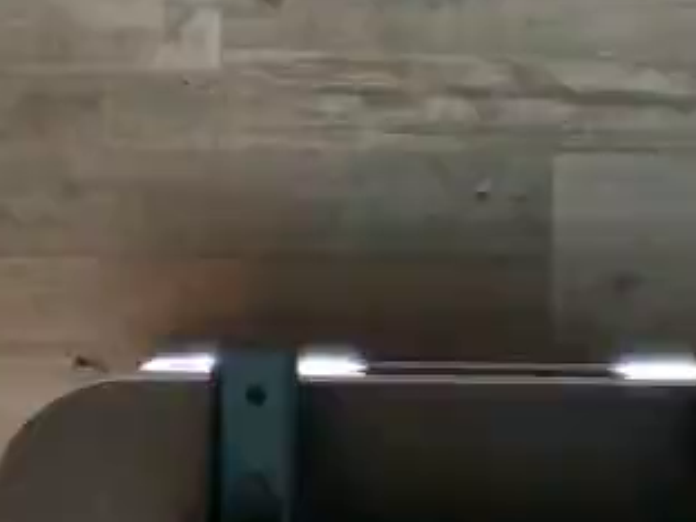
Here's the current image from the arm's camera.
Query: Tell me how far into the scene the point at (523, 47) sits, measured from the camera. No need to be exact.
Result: 979 mm.
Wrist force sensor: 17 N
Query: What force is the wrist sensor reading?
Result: The wrist force sensor reads 17 N.
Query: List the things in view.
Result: Wood-look surface, dark round-cornered object, blue-green strip, small specks
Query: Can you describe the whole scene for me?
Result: A greyish-brown surface with a wood-plank pattern fills the upper part of the view, with a few small dark specks on it. Along the bottom is a dark object with a rounded corner and bright glints on its edge, crossed by a blue-green strip with a dark round spot. The image is dim and blurry.
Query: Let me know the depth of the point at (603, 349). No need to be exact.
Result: 990 mm.
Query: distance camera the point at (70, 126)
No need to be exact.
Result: 1007 mm.
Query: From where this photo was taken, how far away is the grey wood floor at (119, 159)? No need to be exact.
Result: 1007 mm.
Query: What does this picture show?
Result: It shows a blurry view of a wood-look surface with a dark, round-cornered object with a shiny edge in front of it.
